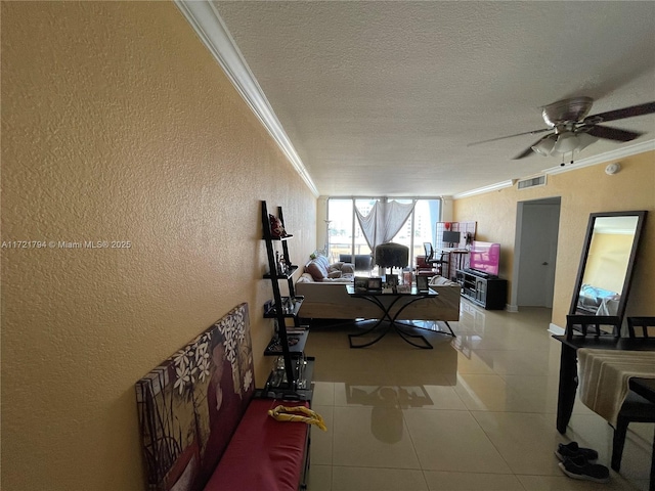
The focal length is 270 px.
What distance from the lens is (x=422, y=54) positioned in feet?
4.54

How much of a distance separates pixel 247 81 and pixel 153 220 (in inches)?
45.4

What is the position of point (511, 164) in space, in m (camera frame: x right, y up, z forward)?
(2.58, 1.14, 3.76)

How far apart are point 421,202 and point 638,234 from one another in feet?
17.9

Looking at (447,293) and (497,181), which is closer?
(447,293)

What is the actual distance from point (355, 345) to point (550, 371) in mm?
2167

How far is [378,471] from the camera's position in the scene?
5.55 ft

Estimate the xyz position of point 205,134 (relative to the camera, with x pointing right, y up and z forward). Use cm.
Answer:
(-56, 51, 123)

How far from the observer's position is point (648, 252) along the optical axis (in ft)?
9.04

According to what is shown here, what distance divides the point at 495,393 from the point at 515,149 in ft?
8.51

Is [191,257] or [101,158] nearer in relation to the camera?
[101,158]

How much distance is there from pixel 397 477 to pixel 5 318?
2.02m

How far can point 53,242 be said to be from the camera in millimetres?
582

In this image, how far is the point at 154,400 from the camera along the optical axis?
0.85m

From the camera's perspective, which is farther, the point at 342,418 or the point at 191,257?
the point at 342,418

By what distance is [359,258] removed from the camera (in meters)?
7.92

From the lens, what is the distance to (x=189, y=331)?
1.14 metres

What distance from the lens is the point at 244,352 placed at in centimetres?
160

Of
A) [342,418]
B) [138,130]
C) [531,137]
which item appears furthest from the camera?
[531,137]

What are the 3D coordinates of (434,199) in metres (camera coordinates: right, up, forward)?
(3.21, 1.37, 8.04)

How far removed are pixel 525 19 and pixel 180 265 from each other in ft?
5.85

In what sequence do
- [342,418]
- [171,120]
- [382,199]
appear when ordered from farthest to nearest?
[382,199] > [342,418] > [171,120]

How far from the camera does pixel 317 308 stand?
4.01 metres
